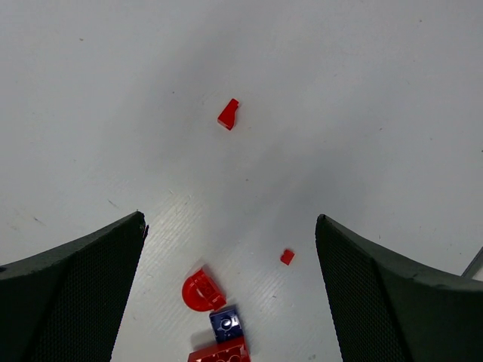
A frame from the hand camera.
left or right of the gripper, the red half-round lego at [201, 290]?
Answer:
left
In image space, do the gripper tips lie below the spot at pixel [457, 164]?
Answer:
yes
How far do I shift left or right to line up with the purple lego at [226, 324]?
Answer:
1.0 centimetres to the left
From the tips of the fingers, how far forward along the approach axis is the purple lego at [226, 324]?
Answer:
about 0.6 centimetres
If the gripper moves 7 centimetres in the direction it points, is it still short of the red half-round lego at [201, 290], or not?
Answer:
no
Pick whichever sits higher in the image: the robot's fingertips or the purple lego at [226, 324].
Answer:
the robot's fingertips
